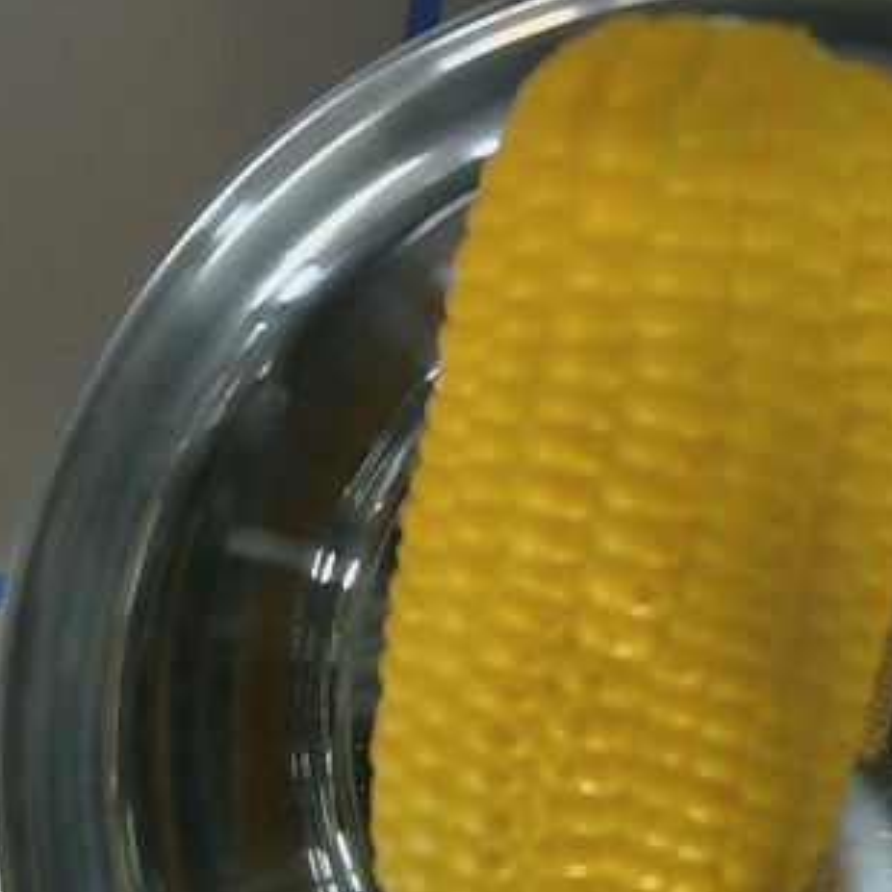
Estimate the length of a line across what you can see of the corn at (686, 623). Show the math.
Actual size ≈ 4.9 cm
Endpoints: (400, 560), (879, 667)
Apparent size = √((879 − 400)² + (667 − 560)²) = 491 px
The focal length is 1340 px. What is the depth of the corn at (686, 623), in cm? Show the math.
Depth = focal length × actual size / apparent size = 1340 × 4.9 / 491 = 13.4 cm
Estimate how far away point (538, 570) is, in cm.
13.0
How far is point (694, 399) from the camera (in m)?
0.126
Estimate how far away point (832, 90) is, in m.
0.128
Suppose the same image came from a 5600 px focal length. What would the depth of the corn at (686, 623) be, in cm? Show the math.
Depth = focal length × actual size / apparent size = 5600 × 4.9 / 491 = 55.9 cm
